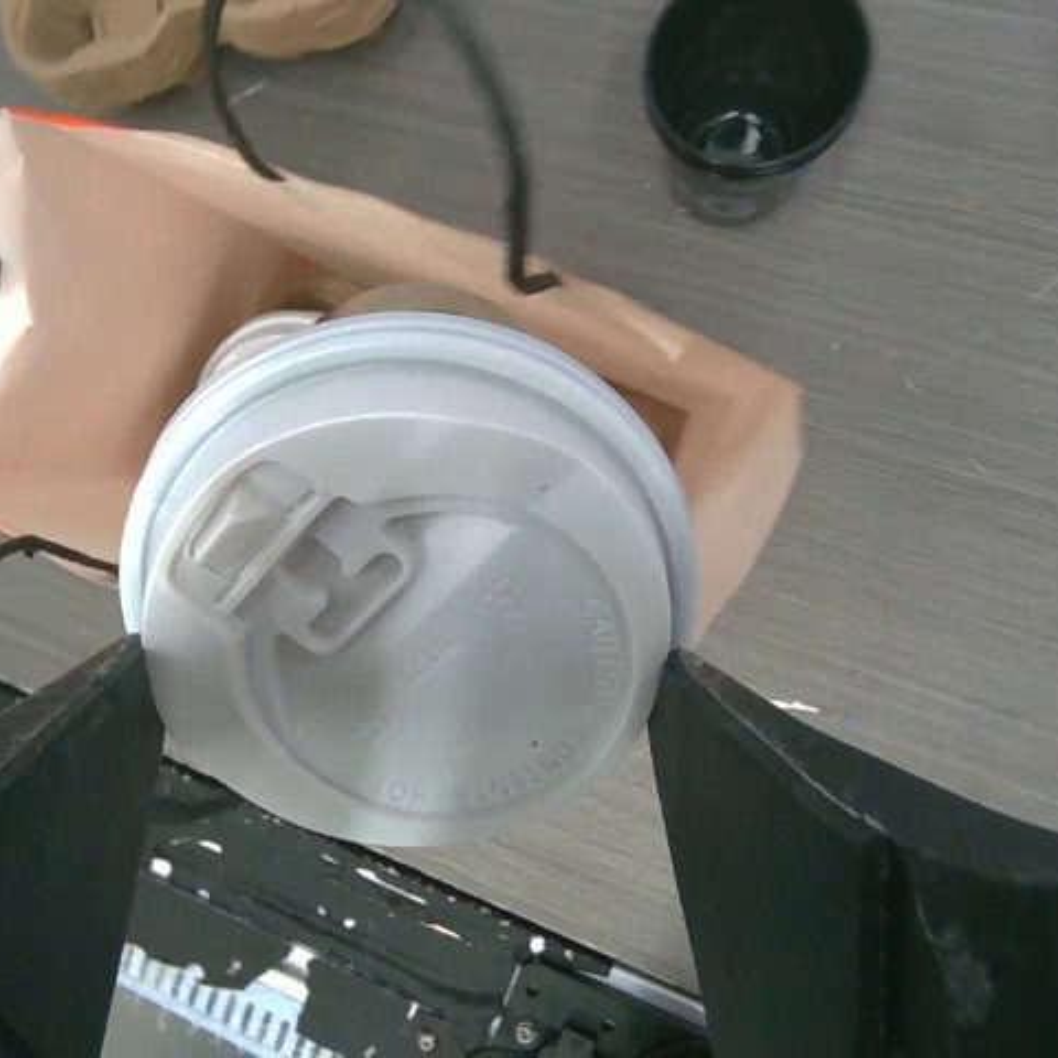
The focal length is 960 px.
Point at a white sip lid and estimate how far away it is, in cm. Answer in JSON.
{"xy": [408, 552], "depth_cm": 13.0}
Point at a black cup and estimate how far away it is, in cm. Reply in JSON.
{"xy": [759, 65], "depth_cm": 43.1}
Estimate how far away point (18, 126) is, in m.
0.240
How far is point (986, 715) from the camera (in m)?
0.449
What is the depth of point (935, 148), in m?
0.462
